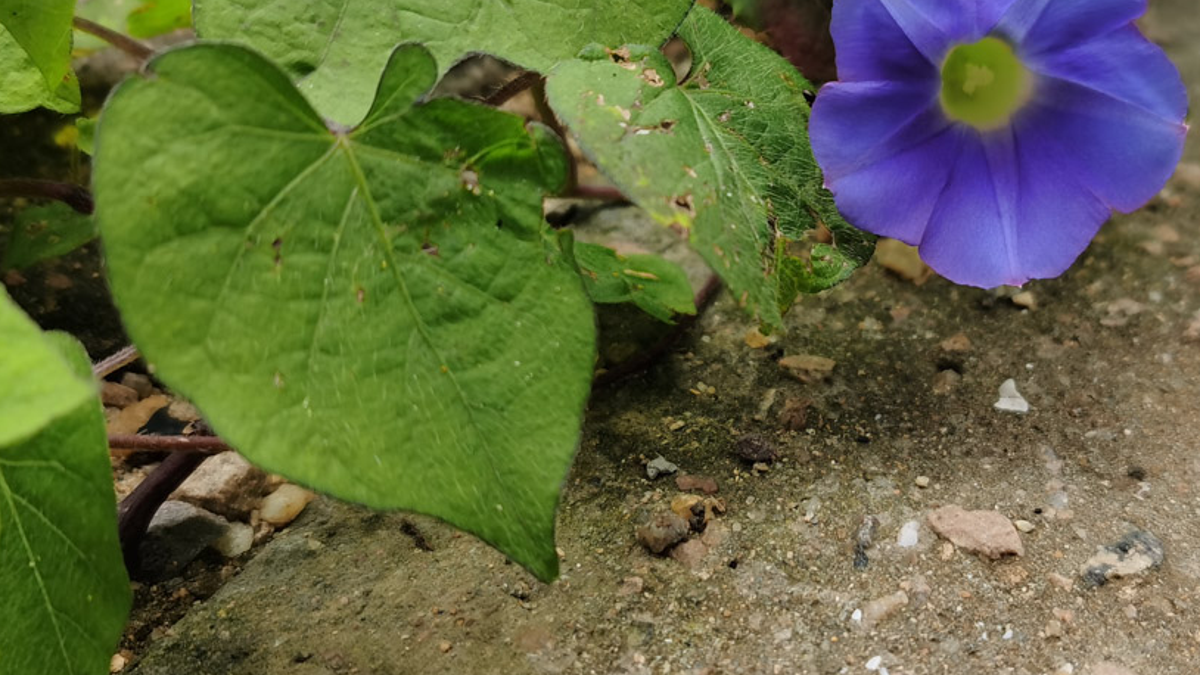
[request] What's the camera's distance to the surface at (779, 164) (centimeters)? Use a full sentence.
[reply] The surface at (779, 164) appears at a camera distance of 28.5 centimeters.
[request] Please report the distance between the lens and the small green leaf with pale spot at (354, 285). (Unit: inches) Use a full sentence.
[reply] Relative to the camera, the small green leaf with pale spot at (354, 285) sits at a depth of 9.8 inches.
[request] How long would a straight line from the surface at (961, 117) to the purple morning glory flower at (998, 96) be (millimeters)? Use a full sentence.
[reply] The straight-line distance between the surface at (961, 117) and the purple morning glory flower at (998, 96) is 6 millimeters.
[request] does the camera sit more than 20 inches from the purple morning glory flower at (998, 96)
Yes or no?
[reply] no
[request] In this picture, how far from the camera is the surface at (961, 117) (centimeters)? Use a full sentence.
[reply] The estimated depth of the surface at (961, 117) from the camera is 30.0 centimeters.
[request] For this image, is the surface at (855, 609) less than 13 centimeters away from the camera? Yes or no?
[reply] no
